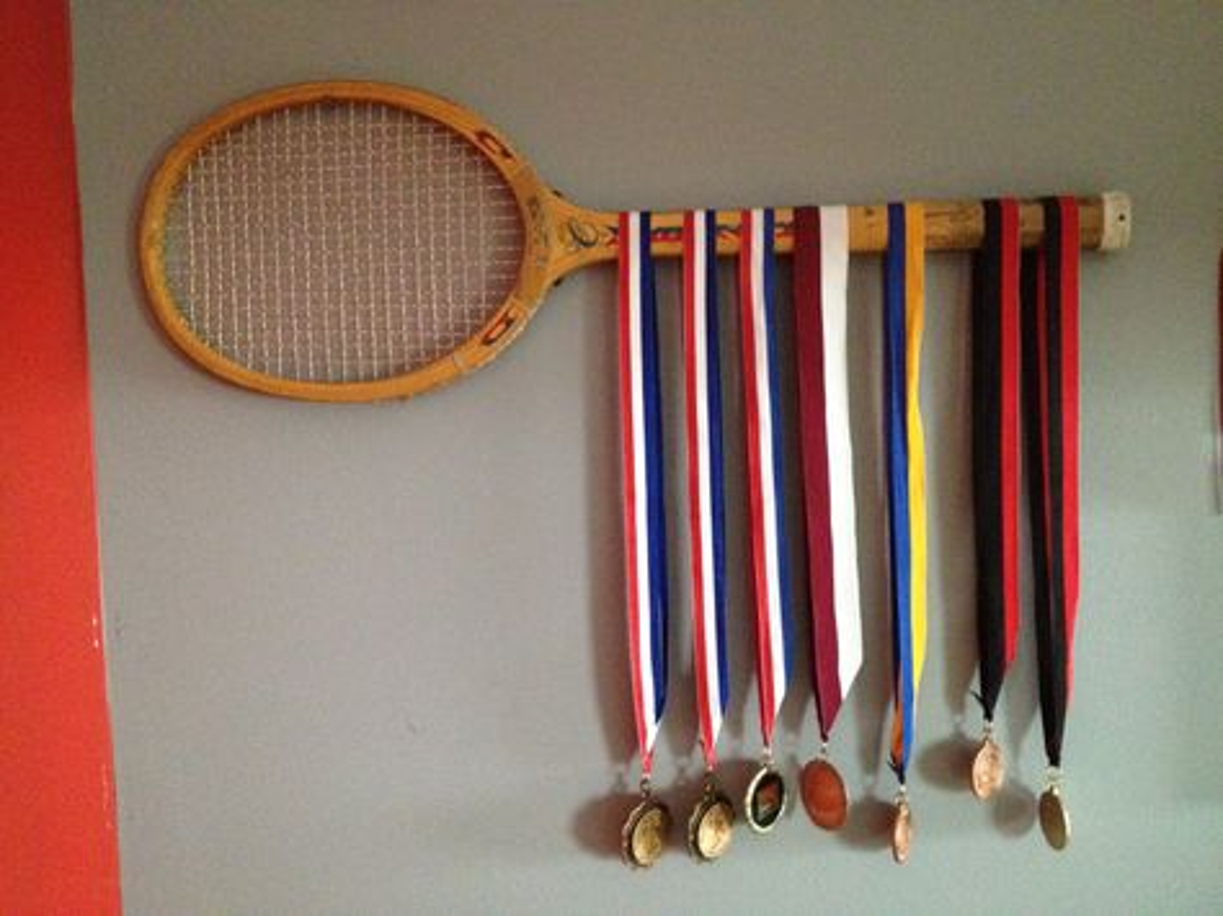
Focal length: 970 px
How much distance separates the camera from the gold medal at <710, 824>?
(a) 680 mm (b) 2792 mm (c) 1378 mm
a
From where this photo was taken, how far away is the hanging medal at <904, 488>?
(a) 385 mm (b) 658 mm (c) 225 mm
b
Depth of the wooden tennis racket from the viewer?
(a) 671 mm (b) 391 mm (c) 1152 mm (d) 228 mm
a
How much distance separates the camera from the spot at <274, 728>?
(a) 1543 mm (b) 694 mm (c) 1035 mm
b
